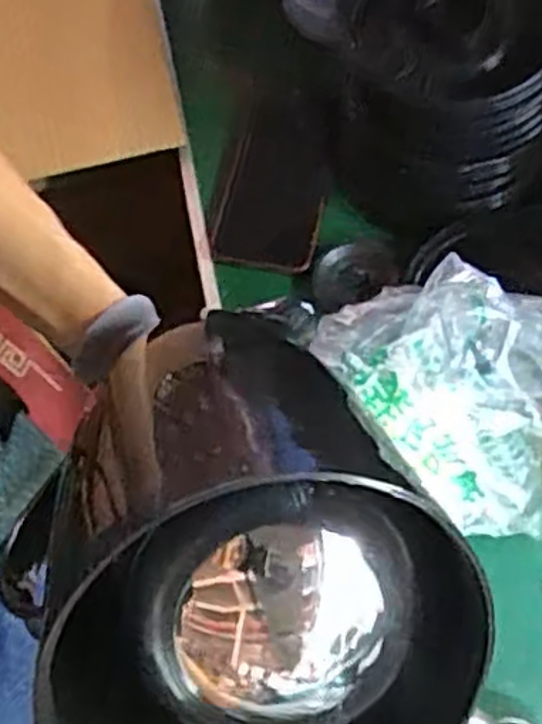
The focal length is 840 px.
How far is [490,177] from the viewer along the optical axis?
1.791 feet

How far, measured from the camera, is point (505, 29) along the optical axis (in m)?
0.475

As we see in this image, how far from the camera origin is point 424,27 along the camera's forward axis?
0.502m

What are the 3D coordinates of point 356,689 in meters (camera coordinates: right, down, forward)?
(0.027, 0.099, 0.284)

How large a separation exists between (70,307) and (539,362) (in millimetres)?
264

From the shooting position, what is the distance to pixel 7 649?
0.455m

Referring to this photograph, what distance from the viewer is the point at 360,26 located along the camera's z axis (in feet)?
1.688

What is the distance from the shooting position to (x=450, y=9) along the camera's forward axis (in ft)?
1.605

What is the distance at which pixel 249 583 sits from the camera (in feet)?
0.929

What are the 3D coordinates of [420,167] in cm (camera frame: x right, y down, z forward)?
(9.8, -12.8, 53.4)

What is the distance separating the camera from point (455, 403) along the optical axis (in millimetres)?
455

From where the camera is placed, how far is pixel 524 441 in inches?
18.53

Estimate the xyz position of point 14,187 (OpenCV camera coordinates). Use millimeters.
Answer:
(-129, -90, 419)
